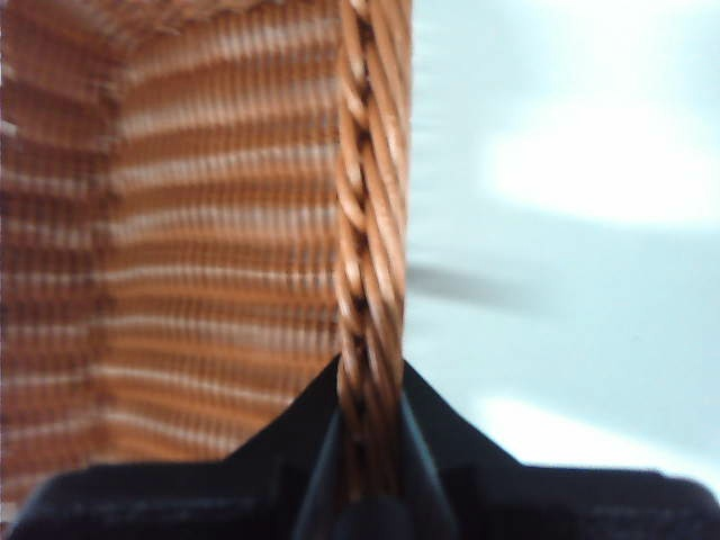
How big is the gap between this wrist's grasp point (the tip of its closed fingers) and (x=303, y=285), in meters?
0.081

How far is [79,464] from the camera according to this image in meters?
0.231

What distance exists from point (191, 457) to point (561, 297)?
16.5cm

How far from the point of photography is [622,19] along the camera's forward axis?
0.573ft

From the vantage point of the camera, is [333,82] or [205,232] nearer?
[333,82]

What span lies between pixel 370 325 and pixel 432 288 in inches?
3.86

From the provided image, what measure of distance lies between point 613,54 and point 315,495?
0.564 ft

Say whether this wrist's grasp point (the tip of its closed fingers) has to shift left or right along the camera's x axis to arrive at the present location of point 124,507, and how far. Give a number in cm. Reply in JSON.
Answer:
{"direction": "left", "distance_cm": 2.6}

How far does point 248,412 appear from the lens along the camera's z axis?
20.7cm

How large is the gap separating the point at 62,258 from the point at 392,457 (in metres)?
0.193

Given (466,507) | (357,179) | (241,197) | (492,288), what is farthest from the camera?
(241,197)

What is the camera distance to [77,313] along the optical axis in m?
0.233

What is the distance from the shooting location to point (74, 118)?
228 mm

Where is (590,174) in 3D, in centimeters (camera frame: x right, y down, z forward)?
(7.7, -3.3, 17.9)

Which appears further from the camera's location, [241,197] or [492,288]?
[241,197]

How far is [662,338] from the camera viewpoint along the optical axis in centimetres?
17.0

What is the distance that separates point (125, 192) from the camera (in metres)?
0.237

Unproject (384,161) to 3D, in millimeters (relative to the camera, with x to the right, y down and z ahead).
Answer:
(3, -22, 103)

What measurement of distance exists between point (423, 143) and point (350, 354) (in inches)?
4.76

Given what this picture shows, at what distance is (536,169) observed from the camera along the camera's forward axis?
185mm

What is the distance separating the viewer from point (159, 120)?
0.228 metres

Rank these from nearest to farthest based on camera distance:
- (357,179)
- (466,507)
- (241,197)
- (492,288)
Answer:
(466,507), (357,179), (492,288), (241,197)

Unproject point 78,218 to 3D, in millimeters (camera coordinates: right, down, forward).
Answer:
(-132, -23, 232)

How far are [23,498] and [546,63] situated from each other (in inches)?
10.66

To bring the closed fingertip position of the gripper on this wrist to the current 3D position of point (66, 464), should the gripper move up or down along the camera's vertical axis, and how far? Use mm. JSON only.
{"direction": "down", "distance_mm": 56}

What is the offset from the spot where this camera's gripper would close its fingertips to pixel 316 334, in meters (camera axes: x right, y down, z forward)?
(-0.021, -0.004, 0.069)

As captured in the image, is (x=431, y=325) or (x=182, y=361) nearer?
(x=431, y=325)
